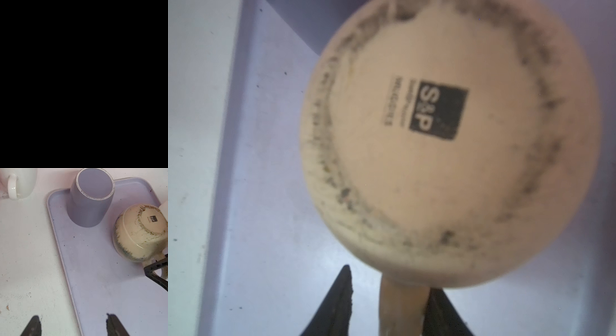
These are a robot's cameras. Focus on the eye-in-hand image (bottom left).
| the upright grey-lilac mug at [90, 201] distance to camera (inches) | 11.9 |
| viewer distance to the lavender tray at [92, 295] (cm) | 31.5 |
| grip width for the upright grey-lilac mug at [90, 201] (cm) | 7.9 |
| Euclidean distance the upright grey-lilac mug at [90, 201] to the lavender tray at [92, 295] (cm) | 15.8 |
